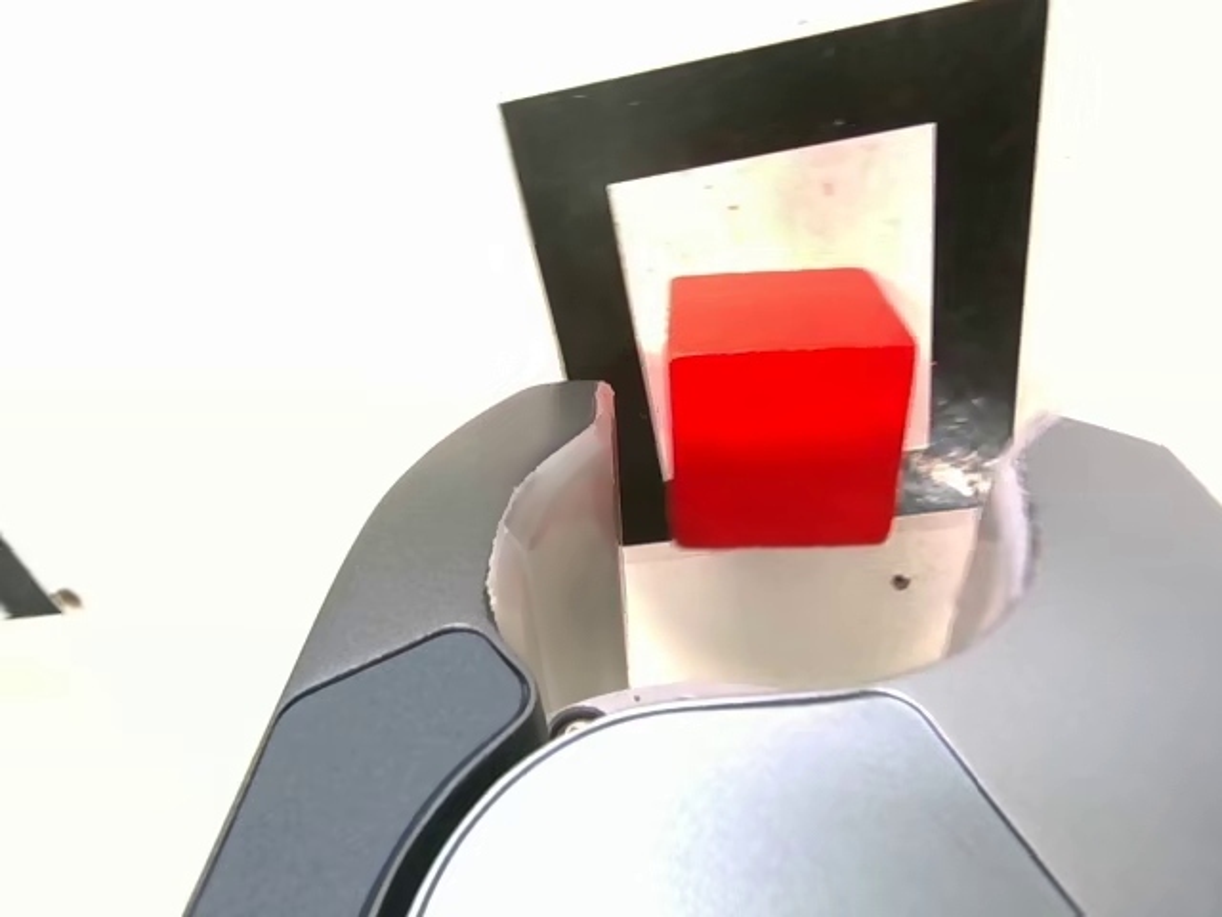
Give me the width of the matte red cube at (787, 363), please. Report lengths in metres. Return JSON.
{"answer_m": 0.039}
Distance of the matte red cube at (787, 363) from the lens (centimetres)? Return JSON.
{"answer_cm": 12.0}
